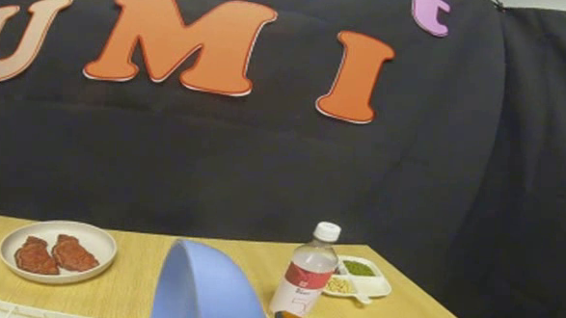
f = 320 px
Taking depth into account, point (x=445, y=36) and point (x=481, y=149) are 388 mm apart.
Taking depth into account, point (x=194, y=84) and point (x=448, y=241) are 879 mm apart.
Taking depth into account, point (x=14, y=18) and point (x=221, y=43) are 499 mm apart.
The distance from the camera to point (x=394, y=238) is 830 mm.
The camera's distance to point (x=14, y=18) comes out to 449 mm.
Of point (x=194, y=84) and point (x=445, y=36), the more remote from the camera is point (x=445, y=36).
The camera sees point (x=448, y=241) at a depth of 872 mm.
The camera sees point (x=481, y=149) at a depth of 823 mm.
